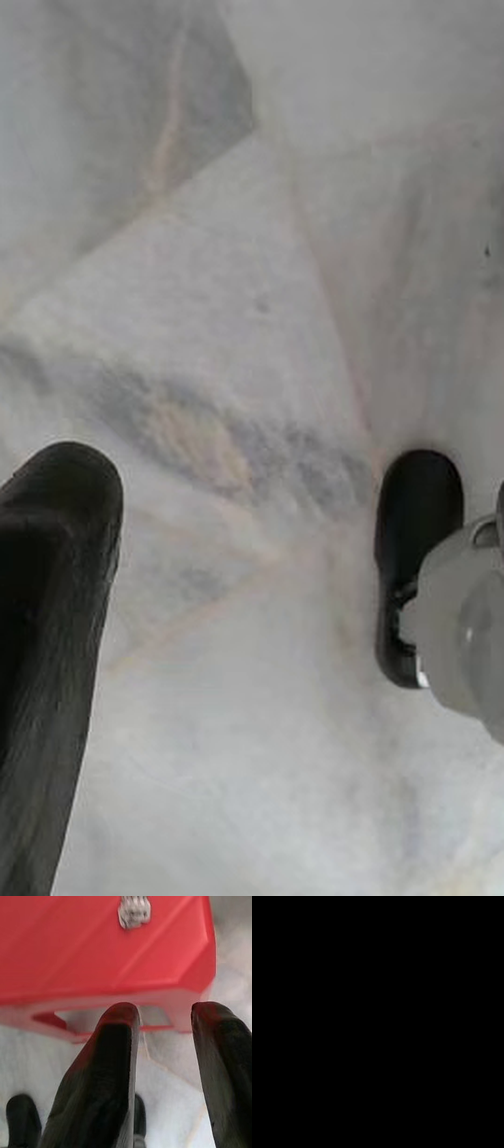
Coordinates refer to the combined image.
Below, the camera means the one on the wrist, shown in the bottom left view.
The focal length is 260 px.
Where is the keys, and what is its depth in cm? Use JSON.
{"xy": [134, 902], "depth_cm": 23.1}
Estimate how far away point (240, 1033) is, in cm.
6.6
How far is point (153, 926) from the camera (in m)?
0.23
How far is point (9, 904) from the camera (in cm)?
24.1
